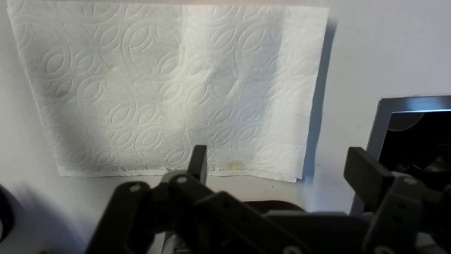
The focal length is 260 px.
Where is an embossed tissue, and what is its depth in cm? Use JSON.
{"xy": [169, 88], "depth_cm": 26.1}
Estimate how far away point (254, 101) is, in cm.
26.9
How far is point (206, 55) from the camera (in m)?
0.248
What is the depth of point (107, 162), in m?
0.299
